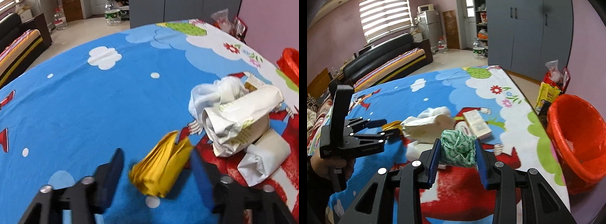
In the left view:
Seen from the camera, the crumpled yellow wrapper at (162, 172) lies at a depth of 4.1 inches.
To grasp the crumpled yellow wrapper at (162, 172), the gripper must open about 1.2 inches.
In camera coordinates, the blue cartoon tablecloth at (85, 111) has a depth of 6.6 inches.
